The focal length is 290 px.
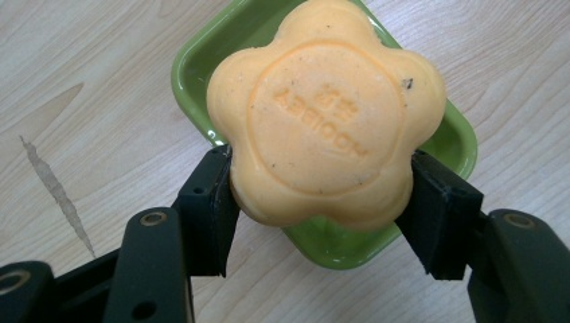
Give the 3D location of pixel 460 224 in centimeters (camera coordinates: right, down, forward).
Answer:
(4.2, 1.5, 6.9)

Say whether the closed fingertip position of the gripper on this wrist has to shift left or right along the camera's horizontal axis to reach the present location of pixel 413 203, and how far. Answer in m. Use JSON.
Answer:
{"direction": "right", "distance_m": 0.026}

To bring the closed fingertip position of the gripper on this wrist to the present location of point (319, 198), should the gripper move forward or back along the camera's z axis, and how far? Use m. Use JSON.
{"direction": "back", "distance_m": 0.049}

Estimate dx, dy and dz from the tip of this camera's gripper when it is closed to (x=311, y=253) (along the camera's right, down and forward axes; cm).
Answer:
(0.2, 3.9, 1.9)

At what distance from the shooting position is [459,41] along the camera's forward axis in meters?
0.156

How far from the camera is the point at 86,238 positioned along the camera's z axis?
18.0 cm

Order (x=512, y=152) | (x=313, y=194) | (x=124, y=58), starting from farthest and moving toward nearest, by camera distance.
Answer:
(x=124, y=58) > (x=512, y=152) > (x=313, y=194)

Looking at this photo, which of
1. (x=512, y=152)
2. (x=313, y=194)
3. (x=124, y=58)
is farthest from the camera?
(x=124, y=58)

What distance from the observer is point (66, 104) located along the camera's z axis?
0.595 feet

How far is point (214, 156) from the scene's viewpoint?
0.288ft

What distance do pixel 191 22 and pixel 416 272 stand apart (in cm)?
19.3

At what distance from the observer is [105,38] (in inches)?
7.03

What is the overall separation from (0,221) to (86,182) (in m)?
0.064

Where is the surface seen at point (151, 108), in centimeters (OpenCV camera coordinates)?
(-8.1, -3.2, 17.6)

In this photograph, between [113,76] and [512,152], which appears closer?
[512,152]

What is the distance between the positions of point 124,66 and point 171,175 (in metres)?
0.073

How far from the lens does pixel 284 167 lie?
0.200ft

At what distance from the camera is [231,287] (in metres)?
0.170

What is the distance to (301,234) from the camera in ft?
0.426

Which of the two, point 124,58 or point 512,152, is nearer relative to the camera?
point 512,152

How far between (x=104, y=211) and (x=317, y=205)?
167mm

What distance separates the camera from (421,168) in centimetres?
8.0

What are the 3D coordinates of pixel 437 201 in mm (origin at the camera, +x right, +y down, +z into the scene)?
(37, 10, 71)

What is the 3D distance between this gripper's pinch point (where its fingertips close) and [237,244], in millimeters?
84

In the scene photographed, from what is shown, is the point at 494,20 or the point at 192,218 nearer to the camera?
the point at 192,218

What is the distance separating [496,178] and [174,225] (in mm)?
164

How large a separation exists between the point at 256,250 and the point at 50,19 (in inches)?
7.59
